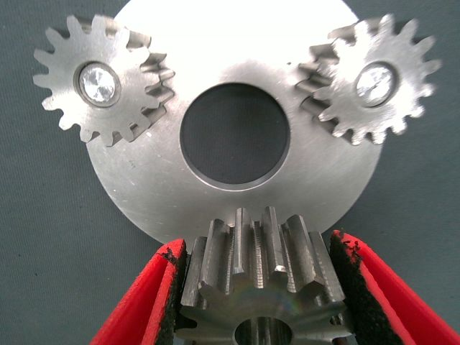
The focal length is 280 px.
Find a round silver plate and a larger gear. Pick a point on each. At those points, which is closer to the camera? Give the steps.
Round silver plate: at (254, 42), depth ≈ 11.2 cm
Larger gear: at (262, 285), depth ≈ 7.0 cm
Compare the depths: 7.0 < 11.2
Answer: larger gear
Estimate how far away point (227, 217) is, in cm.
14.3
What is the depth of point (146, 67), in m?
0.095
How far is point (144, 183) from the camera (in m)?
0.134
